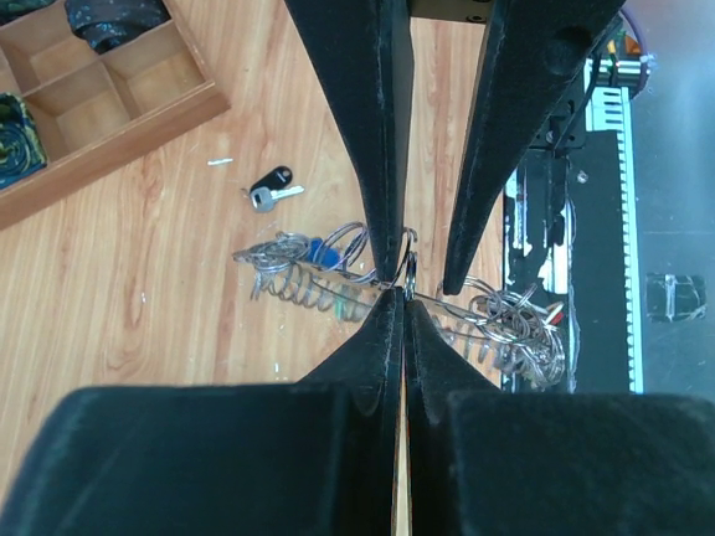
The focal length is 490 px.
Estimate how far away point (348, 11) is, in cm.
8.3
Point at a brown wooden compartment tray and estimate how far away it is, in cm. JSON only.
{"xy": [106, 108], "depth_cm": 51.4}
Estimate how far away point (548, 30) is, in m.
0.081
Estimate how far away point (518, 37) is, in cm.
8.3
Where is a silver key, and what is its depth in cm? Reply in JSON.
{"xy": [263, 197], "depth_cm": 49.0}
